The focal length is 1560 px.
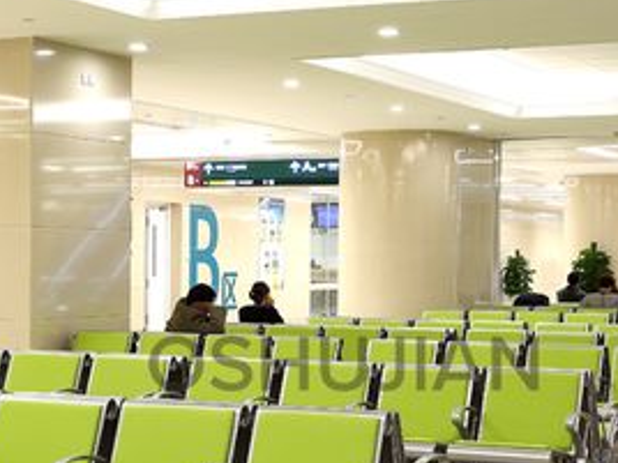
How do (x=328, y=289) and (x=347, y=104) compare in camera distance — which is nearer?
(x=347, y=104)

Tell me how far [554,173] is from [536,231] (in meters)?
19.2

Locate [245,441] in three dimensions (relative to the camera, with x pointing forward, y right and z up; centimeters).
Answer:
(615, -25, -83)

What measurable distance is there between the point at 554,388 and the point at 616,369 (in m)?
2.25

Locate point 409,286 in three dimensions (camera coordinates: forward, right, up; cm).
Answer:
(2022, 127, -71)

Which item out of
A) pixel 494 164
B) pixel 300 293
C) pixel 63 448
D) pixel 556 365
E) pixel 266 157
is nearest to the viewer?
pixel 63 448

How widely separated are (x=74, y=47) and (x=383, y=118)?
7.22 meters

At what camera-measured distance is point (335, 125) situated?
2052 centimetres

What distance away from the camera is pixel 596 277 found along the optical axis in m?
31.3

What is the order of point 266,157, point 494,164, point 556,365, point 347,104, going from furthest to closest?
point 266,157 → point 494,164 → point 347,104 → point 556,365

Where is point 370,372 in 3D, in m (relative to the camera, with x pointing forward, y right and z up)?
(8.74, 0.34, -0.78)

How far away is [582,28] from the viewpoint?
1265cm

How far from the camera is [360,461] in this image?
5.86m

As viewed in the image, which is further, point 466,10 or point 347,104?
point 347,104

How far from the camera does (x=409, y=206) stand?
20.6 metres

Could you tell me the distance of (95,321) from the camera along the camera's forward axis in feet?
43.5

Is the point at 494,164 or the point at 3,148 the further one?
the point at 494,164

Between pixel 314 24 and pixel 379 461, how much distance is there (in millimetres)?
6798

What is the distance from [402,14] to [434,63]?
518cm

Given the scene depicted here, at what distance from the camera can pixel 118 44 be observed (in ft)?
42.8

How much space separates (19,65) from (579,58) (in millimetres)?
7063

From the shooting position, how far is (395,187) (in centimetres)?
2066

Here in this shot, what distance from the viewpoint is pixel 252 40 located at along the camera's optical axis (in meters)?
13.0
